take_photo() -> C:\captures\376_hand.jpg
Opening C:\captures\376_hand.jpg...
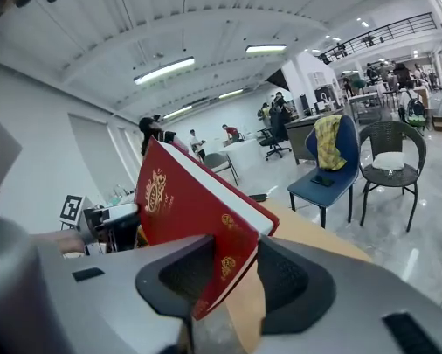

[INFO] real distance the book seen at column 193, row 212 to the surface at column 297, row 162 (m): 2.41
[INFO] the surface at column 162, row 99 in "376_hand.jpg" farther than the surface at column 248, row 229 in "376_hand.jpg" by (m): 3.78
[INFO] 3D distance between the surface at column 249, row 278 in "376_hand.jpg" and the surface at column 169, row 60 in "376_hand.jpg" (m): 3.53
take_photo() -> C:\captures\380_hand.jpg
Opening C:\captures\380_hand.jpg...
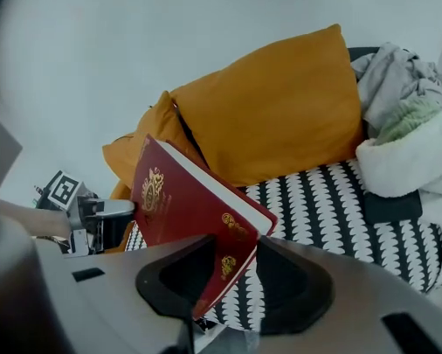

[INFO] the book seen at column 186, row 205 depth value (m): 0.12
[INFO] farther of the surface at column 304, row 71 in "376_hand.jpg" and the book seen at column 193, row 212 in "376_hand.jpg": surface at column 304, row 71 in "376_hand.jpg"
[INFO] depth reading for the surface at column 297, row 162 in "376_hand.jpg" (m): 2.09
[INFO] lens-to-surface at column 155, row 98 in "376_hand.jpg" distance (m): 3.62
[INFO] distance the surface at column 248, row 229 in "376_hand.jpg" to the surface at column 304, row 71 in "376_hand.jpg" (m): 5.39
